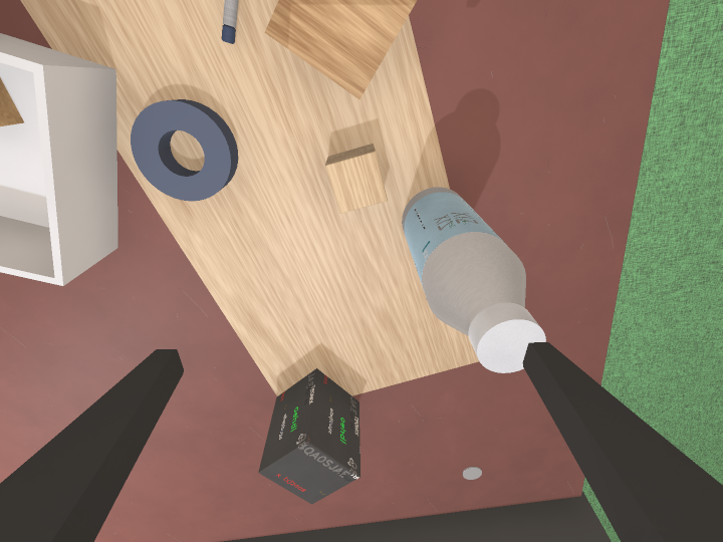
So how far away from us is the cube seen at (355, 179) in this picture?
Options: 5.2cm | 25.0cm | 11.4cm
25.0cm
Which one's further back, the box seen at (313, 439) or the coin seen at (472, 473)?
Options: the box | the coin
the coin
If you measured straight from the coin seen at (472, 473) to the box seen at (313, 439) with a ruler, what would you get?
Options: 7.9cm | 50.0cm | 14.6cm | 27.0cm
27.0cm
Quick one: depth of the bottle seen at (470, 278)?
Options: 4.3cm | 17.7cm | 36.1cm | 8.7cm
17.7cm
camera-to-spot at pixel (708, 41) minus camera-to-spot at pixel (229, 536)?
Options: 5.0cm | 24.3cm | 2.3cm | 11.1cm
24.3cm
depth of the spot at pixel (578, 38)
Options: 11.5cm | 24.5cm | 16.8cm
24.5cm
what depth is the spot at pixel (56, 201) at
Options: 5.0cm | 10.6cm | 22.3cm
22.3cm
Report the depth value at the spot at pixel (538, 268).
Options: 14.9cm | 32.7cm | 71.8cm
32.7cm
